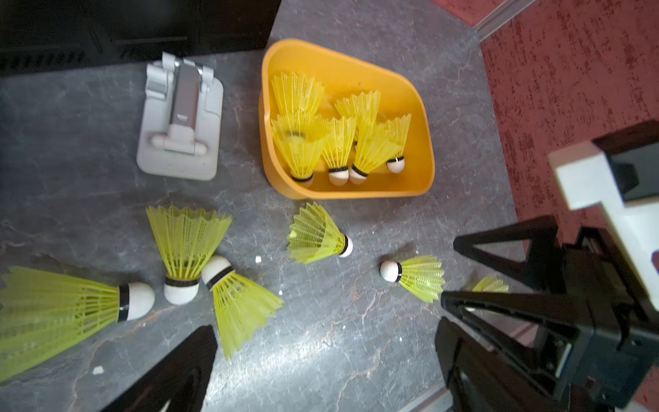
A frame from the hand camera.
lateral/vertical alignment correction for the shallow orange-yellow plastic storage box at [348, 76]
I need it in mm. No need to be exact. right by 30 mm, up by 91 mm
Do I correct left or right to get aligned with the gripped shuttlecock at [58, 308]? left
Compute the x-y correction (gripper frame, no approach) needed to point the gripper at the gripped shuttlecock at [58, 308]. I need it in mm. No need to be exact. left by 172 mm, down by 35 mm
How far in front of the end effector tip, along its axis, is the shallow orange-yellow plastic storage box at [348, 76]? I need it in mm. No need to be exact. 283 mm
